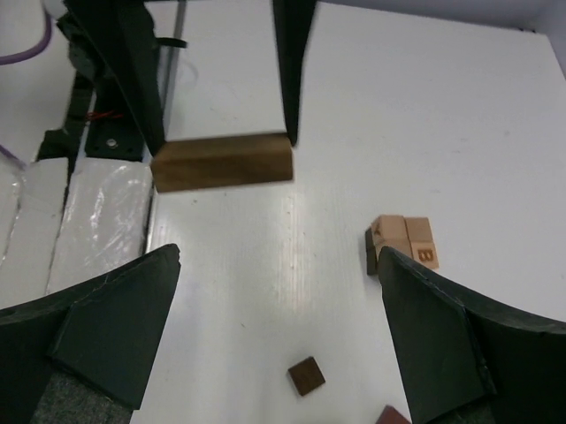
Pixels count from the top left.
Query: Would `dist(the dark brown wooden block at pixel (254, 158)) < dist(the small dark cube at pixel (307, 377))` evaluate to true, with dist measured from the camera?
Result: Yes
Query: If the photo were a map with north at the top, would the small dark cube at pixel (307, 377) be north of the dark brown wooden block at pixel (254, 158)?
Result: No
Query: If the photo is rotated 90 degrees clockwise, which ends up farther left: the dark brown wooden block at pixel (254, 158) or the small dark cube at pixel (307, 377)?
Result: The small dark cube
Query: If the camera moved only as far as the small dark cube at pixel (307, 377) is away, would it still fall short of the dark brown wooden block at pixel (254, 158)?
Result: No
